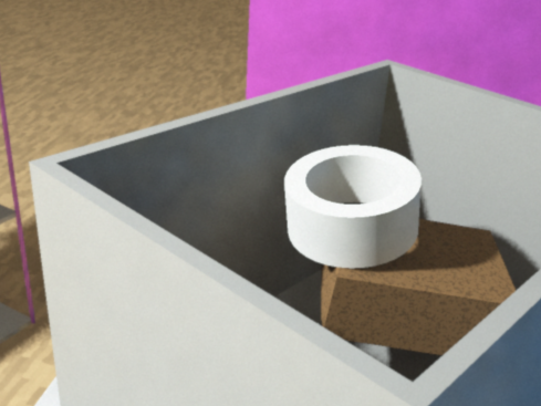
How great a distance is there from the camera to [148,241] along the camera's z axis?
37.1 centimetres

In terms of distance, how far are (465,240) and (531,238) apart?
91 mm

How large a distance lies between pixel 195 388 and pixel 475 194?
39.0 cm

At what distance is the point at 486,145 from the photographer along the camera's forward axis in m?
0.640

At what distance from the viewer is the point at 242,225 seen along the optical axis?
0.611 metres

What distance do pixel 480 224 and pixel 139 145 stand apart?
36.0cm

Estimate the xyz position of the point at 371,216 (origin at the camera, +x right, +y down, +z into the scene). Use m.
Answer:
(0.074, 0.010, 0.495)

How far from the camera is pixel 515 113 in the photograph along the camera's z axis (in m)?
0.610

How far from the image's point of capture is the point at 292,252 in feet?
2.254

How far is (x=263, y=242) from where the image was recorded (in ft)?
2.114

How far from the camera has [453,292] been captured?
0.518 metres

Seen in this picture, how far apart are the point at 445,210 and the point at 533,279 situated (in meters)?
0.347

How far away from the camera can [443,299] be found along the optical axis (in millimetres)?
518

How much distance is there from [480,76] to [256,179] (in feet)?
2.001

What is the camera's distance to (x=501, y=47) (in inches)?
40.93

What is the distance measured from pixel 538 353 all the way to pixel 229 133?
0.955 feet

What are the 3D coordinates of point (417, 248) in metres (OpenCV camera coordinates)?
(0.124, 0.038, 0.566)

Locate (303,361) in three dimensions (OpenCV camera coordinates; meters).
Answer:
(0.015, 0.072, 0.309)
